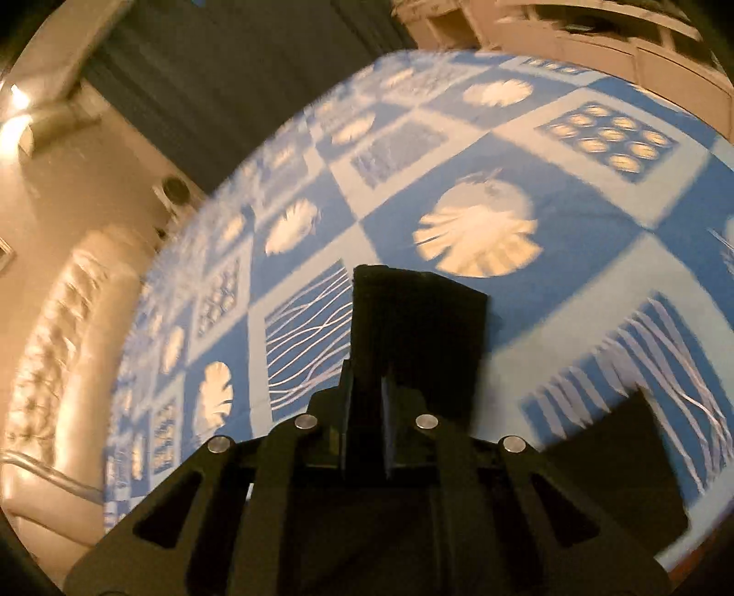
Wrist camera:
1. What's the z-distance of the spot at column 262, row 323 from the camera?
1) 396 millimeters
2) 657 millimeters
1
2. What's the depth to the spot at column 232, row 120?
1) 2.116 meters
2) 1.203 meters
1
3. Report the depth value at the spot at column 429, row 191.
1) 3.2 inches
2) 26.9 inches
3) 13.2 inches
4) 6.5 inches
3
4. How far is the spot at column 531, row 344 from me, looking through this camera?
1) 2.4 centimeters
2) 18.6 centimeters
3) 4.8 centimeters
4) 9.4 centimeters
2
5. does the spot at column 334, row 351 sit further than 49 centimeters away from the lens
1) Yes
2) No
2
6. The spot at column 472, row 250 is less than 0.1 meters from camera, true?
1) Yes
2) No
2
